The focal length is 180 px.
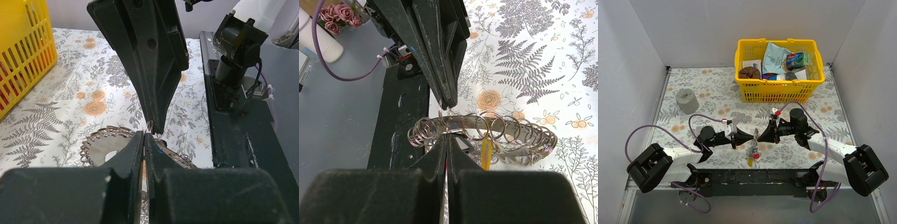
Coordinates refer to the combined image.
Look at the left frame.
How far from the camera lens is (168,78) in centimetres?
19.2

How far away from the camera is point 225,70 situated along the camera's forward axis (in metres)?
0.402

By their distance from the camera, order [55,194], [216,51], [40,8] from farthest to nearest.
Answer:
[216,51], [40,8], [55,194]

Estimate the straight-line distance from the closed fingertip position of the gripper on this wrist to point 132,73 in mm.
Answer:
58

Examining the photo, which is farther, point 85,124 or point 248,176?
point 85,124

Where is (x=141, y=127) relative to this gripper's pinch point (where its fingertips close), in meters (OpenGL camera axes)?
(-0.006, -0.009, -0.201)

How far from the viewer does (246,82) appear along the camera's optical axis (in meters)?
0.444

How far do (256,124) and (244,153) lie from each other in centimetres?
8.2

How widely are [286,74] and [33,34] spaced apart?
2.044 ft

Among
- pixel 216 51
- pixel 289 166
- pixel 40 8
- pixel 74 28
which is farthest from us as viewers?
pixel 74 28

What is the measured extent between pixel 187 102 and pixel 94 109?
19.9 centimetres

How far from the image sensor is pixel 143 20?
0.476 feet

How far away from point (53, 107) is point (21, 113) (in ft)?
0.205

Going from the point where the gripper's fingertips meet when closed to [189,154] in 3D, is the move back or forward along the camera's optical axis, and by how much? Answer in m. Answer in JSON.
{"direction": "forward", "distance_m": 0.162}

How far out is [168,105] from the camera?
192 mm

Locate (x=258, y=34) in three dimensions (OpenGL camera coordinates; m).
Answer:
(0.203, 0.143, -0.327)

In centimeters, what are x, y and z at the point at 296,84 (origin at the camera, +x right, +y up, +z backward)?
(37.6, 7.3, -45.3)

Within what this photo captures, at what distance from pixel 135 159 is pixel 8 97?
0.375 meters

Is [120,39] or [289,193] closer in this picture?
[289,193]

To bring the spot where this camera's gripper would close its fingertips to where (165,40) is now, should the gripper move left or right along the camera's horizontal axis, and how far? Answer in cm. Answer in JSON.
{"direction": "right", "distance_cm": 2.0}

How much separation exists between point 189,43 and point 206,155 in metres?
0.412

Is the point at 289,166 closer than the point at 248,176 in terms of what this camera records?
No

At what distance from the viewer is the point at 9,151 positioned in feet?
1.014

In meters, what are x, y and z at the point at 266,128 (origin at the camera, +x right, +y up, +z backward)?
(0.234, -0.028, -0.353)

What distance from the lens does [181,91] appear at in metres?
0.426

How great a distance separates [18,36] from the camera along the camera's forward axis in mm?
346

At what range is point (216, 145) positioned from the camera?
0.327 metres
